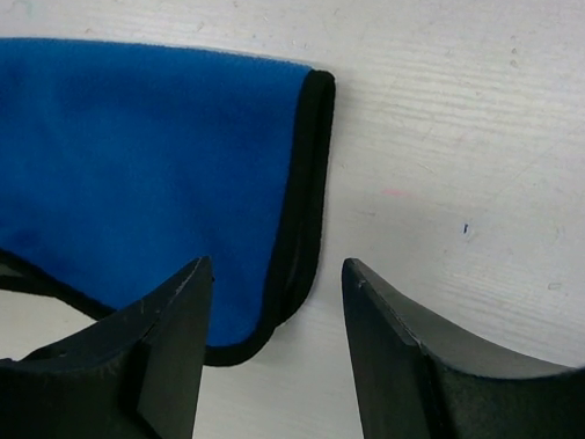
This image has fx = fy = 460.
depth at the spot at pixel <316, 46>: 20.8 centimeters.
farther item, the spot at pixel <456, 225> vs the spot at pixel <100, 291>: The spot at pixel <100, 291>.
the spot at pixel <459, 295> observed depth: 20.4 centimeters.
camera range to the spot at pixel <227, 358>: 21.7 centimeters.
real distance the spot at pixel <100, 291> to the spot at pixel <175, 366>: 16.4 centimeters.
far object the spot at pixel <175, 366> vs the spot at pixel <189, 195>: The spot at pixel <189, 195>.
